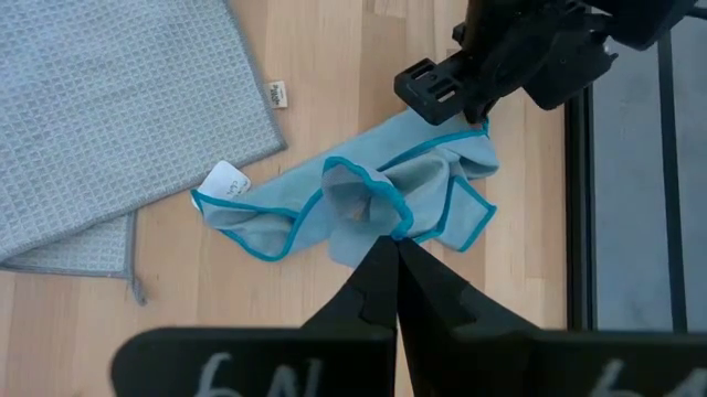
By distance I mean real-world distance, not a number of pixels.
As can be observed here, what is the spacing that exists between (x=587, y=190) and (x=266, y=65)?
372 mm

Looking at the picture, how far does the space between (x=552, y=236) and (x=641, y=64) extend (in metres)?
1.583

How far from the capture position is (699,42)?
1.551 metres

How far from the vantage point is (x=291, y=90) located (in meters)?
0.347

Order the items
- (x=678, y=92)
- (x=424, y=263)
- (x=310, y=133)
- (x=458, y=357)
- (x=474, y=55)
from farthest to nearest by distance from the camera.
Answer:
(x=678, y=92) → (x=310, y=133) → (x=474, y=55) → (x=424, y=263) → (x=458, y=357)

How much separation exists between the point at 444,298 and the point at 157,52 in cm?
35.3

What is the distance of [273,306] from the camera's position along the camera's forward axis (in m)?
0.328

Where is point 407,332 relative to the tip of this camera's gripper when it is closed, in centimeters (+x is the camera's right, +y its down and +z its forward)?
(0.2, 1.3, -2.5)

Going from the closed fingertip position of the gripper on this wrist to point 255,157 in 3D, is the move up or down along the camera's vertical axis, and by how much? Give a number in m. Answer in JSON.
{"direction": "up", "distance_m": 0.058}

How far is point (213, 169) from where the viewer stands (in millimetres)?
321

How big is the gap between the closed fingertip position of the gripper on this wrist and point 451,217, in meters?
0.277

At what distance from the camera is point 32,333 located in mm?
288

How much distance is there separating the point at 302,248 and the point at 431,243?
5.17 inches

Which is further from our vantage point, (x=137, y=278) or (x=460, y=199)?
(x=460, y=199)

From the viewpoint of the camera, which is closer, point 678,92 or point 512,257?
point 512,257

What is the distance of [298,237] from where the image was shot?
0.334 m

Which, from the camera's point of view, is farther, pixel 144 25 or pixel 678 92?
pixel 678 92

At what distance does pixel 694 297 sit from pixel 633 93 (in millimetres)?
877

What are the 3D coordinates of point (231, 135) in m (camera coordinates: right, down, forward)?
(-0.112, -0.059, 0.328)

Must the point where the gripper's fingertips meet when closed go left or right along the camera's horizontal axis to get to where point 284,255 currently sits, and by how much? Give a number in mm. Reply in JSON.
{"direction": "left", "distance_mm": 73}

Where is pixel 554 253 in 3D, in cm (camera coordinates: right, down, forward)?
(22.3, 6.0, 39.3)

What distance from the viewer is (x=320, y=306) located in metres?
0.065

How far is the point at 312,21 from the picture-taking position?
358mm

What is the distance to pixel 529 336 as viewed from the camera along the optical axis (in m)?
0.035

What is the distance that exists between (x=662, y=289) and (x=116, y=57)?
6.207 feet

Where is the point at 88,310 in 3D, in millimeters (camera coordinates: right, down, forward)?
(-224, 94, 298)

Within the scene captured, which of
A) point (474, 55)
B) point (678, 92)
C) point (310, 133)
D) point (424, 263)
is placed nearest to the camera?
point (424, 263)
